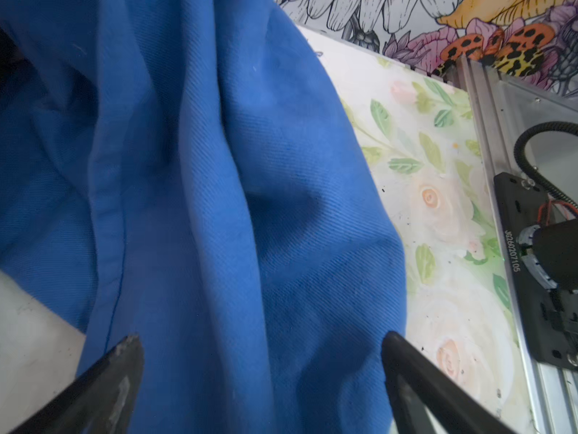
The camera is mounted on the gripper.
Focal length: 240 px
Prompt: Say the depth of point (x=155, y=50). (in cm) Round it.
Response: 11 cm.

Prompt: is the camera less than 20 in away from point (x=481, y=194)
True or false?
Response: True.

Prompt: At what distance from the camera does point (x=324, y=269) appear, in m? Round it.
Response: 0.11 m.

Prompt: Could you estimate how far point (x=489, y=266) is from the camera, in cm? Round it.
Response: 28 cm.

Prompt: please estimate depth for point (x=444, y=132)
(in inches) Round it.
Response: 14 in.

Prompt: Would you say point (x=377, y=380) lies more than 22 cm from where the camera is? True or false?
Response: False.

